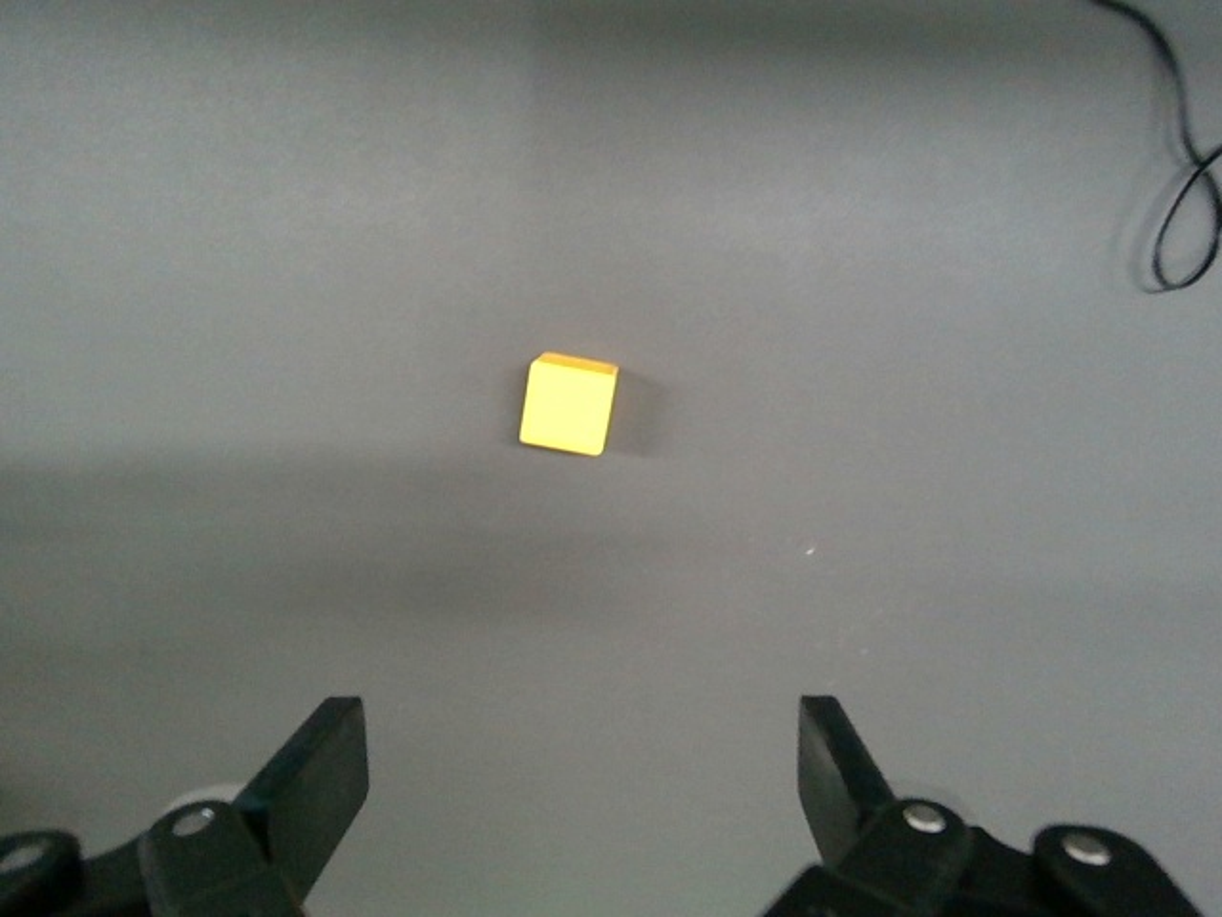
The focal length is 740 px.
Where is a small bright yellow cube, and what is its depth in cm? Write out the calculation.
Pixel: (569, 390)
Edge pixels: (526, 396), (609, 410)
Span in the image = √((609 - 526)² + (410 - 396)²) = 84 px
True span ≈ 5.0 cm
Depth = focal length · true span / span in the image = 740 · 5.0 / 84 = 44.0 cm
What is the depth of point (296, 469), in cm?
50.5
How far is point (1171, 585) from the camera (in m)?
0.51
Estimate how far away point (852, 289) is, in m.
0.47
